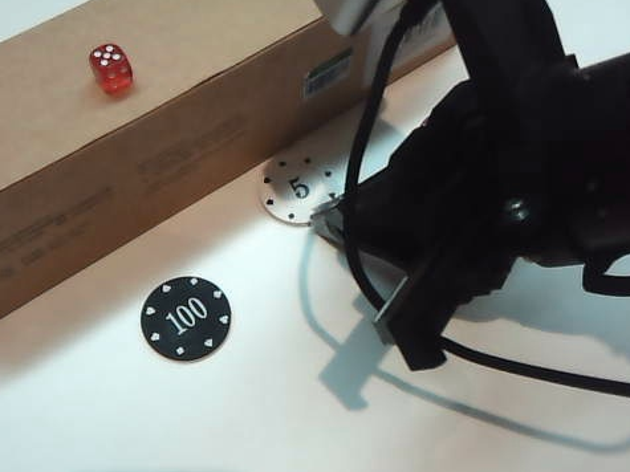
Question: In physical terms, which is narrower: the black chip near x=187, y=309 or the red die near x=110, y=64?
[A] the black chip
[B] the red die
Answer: [B] the red die

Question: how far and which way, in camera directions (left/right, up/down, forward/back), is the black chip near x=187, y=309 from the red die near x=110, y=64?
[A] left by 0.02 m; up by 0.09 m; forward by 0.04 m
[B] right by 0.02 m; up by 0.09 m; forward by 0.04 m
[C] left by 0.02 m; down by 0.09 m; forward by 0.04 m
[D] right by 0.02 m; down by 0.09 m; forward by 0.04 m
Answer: [D] right by 0.02 m; down by 0.09 m; forward by 0.04 m

